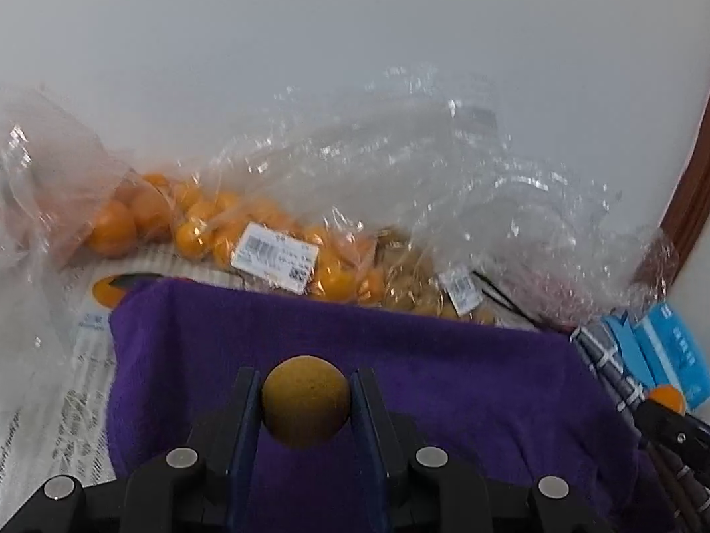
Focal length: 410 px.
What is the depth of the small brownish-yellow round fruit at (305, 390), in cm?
11.5
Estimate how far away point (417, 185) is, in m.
0.35
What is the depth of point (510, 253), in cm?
37.8
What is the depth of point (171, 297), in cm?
21.2
